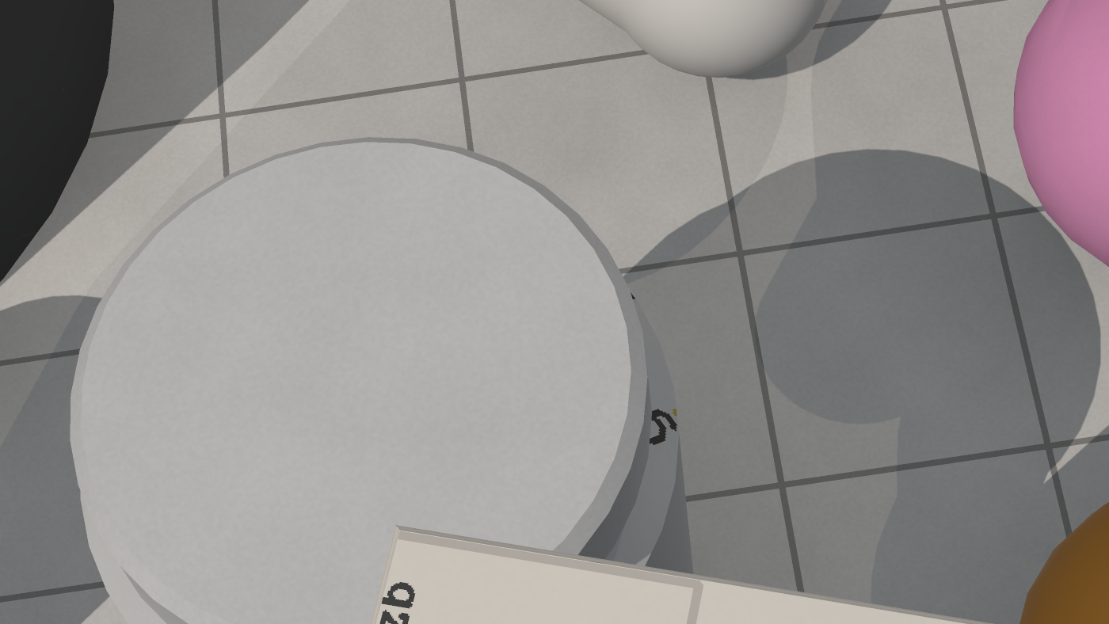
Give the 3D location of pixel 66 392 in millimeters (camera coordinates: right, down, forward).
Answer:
(-94, 16, 478)

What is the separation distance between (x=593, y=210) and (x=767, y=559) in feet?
0.267

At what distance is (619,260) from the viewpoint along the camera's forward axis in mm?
481

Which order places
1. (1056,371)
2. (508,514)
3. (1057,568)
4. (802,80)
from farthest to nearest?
(802,80)
(1056,371)
(1057,568)
(508,514)

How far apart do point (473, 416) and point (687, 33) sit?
0.169m

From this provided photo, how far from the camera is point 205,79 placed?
0.509m

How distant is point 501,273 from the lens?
12.89 inches

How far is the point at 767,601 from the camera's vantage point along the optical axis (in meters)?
0.254

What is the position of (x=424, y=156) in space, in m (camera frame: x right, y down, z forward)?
(-0.018, -0.021, 0.337)

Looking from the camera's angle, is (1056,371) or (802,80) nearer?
(1056,371)

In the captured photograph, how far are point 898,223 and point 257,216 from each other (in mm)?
180

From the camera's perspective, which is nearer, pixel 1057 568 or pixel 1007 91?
pixel 1057 568

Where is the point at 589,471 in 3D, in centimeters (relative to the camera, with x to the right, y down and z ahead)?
(0.4, 2.0, 31.3)

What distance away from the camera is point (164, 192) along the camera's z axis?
19.57 inches

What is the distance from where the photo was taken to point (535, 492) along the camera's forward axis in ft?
1.024

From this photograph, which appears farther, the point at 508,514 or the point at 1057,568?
the point at 1057,568

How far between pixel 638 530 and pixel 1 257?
0.666 ft

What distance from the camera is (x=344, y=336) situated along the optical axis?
325 millimetres

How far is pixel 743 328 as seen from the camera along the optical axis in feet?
1.547

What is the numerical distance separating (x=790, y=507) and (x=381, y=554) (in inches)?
6.20

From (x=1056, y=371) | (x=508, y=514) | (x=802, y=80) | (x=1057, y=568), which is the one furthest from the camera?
(x=802, y=80)

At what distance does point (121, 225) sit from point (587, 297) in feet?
0.634

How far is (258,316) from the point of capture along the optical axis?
1.075 feet
